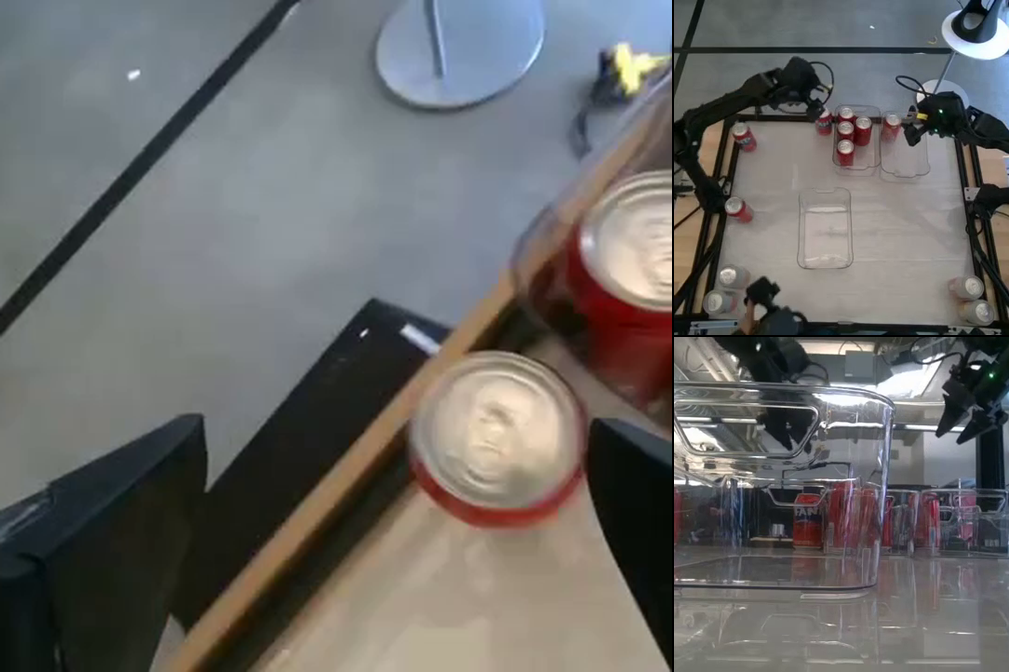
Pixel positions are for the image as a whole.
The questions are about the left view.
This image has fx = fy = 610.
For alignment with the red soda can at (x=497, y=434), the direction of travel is right.
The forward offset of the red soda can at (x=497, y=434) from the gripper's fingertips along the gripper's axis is 87 mm.
